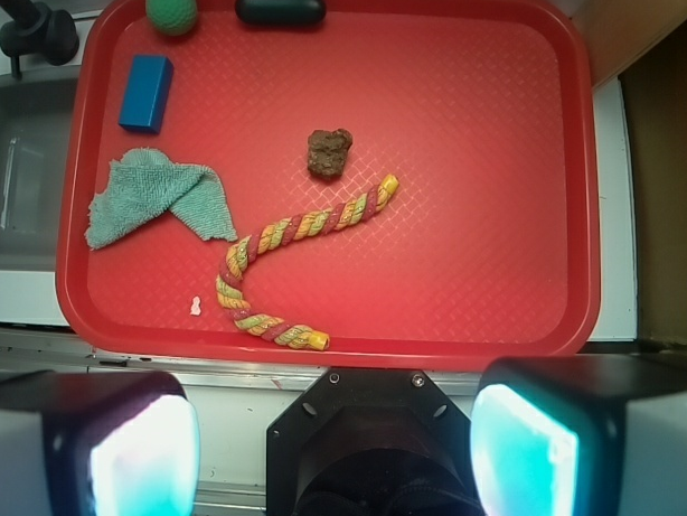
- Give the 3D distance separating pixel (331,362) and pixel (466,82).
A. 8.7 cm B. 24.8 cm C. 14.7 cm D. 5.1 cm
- B
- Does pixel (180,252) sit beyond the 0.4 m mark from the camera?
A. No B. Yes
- A
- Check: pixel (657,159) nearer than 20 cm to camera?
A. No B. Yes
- A
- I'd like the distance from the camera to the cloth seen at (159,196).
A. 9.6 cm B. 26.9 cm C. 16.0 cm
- B
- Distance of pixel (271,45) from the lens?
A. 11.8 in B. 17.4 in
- A
